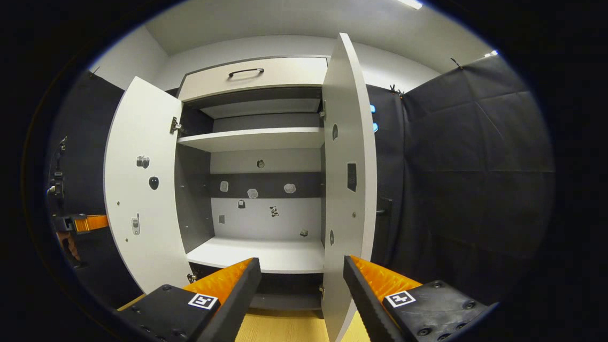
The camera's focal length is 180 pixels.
estimated depth of the shoe cabinet seen at (256, 141)	568mm
distance camera to the black handle seen at (246, 71)	456mm
the spot at (309, 64) z distance from camera	476mm
